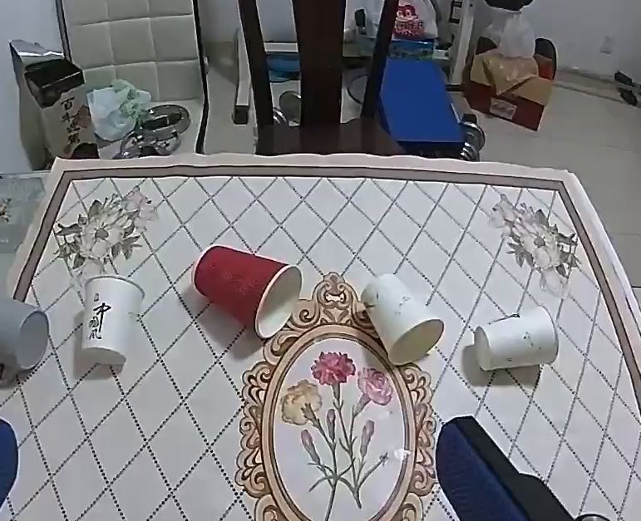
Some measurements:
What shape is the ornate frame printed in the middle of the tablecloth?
The printed frame is oval.
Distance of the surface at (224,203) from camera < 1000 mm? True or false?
True
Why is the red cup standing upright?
It isn't; it's lying on its side.
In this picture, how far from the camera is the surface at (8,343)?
~490 mm
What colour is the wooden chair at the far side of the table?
The wooden chair is dark brown.
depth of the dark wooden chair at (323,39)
~1279 mm
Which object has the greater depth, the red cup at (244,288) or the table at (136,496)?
The red cup
